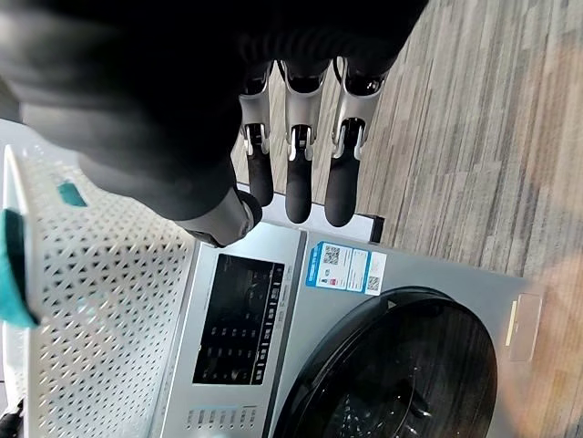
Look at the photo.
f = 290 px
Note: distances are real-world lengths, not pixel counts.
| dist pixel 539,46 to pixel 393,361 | 93.5cm |
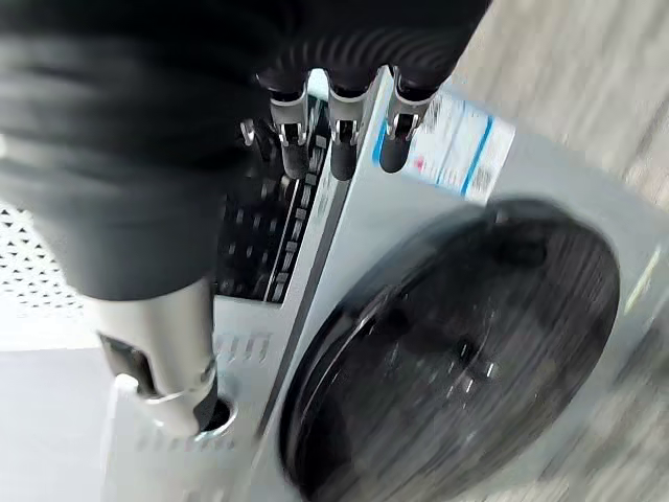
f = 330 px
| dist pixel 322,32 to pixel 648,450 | 79.9cm |
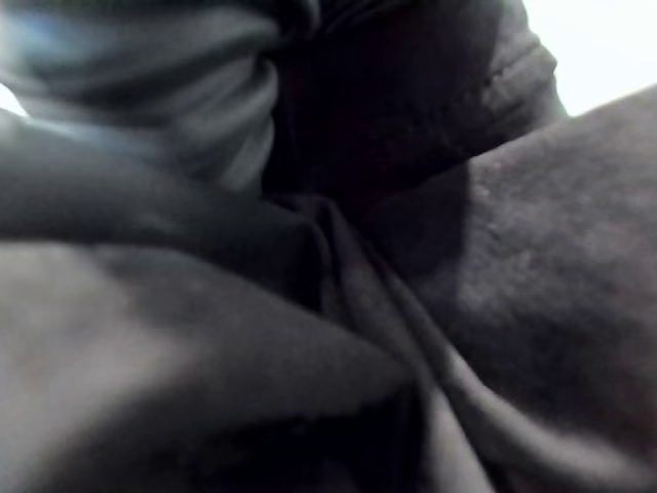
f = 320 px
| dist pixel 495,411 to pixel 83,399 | 8.4cm |
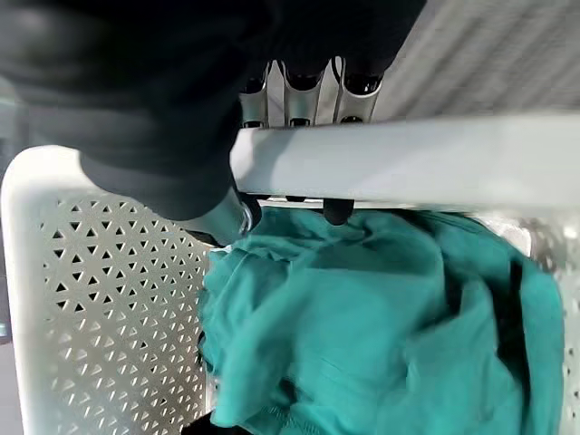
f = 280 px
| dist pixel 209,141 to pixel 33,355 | 17.8cm |
